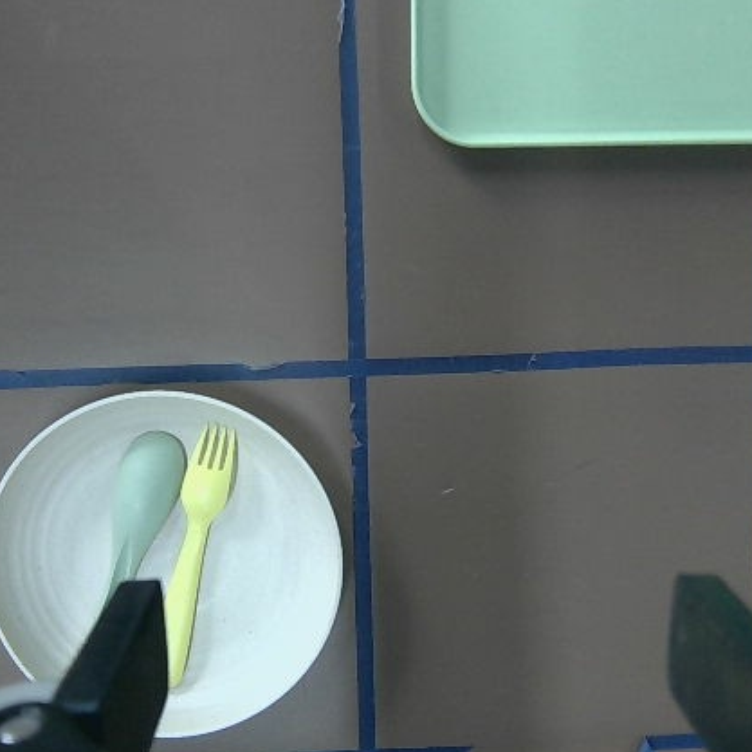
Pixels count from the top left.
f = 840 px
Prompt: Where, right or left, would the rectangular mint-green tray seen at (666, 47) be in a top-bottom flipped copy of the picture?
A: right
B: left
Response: A

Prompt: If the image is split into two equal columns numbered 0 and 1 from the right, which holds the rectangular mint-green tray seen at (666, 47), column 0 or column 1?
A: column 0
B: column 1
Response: A

